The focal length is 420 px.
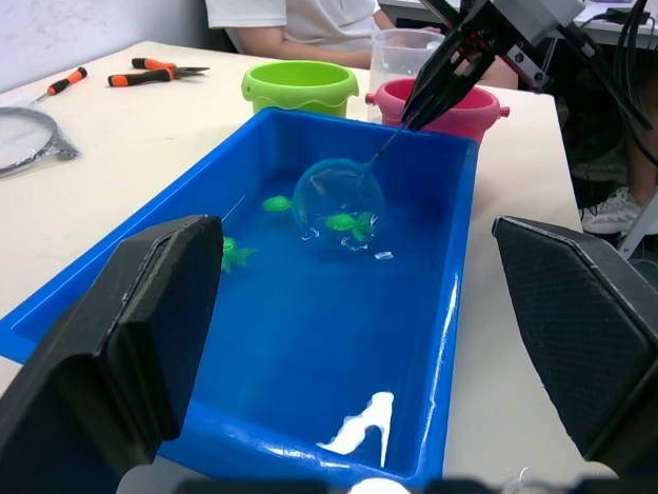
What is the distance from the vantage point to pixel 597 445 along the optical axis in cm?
6.4

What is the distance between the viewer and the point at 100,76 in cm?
65.6

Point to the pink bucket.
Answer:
(456, 111)

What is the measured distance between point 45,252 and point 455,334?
320mm

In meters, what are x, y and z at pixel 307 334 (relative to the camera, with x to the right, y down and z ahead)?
(-0.013, 0.054, 0.254)

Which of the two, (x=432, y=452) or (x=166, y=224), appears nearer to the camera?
(x=166, y=224)

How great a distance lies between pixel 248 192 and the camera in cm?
35.0

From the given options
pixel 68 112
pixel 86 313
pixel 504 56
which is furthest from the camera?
pixel 68 112

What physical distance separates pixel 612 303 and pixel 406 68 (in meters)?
0.437

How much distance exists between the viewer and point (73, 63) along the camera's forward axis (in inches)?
27.24

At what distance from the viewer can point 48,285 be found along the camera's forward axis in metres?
0.195

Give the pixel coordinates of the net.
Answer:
[338, 201]

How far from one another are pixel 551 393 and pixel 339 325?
18.7 centimetres

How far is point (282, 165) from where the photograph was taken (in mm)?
384

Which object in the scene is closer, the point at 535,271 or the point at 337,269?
the point at 535,271

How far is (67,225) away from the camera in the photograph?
35.6 centimetres

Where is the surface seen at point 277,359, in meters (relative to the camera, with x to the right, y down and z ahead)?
(-0.030, 0.065, 0.239)

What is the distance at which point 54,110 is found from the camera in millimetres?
545

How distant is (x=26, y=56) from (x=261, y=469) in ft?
2.445

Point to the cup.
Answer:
(404,57)
